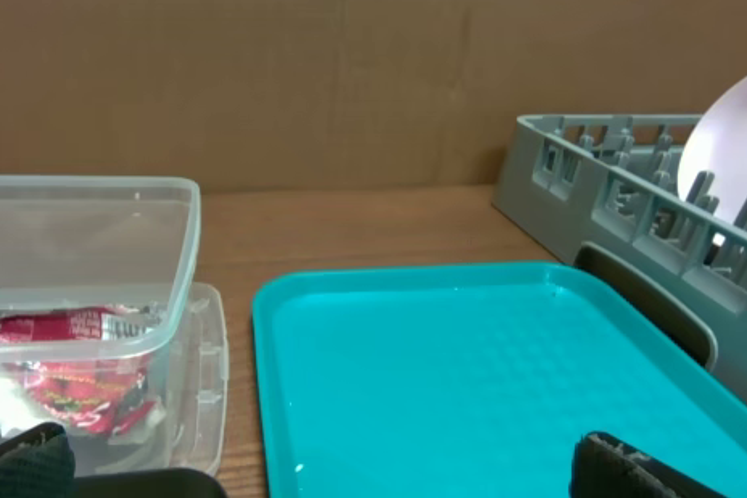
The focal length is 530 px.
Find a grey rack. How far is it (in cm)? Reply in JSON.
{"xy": [586, 190], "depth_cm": 48.1}
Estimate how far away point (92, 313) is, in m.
0.28
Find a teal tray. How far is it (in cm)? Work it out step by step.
Position in the image: (443, 371)
Edge pixels: (261, 414), (743, 404)
Span in the image = sqrt((743 - 261)^2 + (414 - 404)^2) = 482 px
True span ≈ 30.6 cm
Depth = focal length * true span / span in the image = 530 * 30.6 / 482 = 33.6 cm
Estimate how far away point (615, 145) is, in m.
0.62
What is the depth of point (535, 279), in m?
0.47
